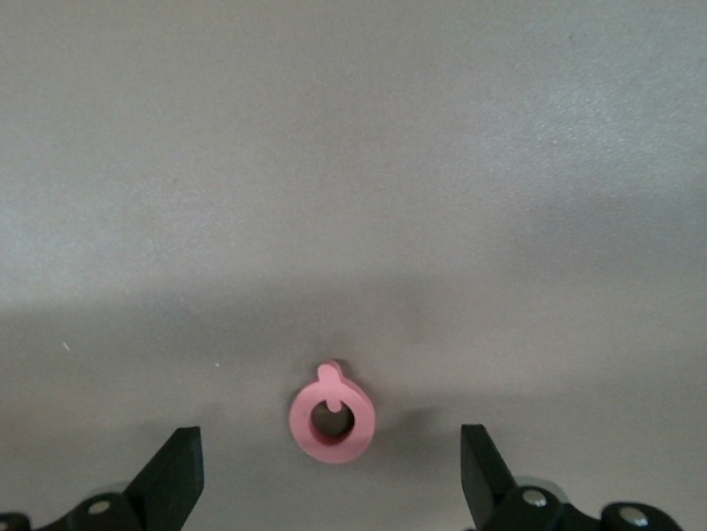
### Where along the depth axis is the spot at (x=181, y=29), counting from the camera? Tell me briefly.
Somewhere near 0.179 meters.

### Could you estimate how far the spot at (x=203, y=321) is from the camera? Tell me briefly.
0.188 meters, roughly.

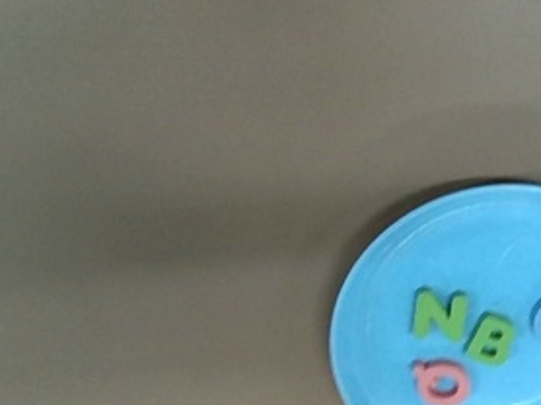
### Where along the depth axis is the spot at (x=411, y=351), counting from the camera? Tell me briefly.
Somewhere near 0.445 meters.

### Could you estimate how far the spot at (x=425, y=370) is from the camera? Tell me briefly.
0.442 meters, roughly.

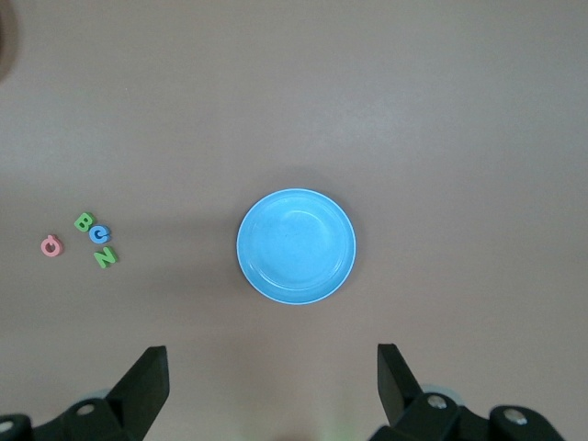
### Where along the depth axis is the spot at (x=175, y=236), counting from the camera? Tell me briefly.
Somewhere near 0.619 meters.

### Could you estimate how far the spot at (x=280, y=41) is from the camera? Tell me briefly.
0.564 meters, roughly.

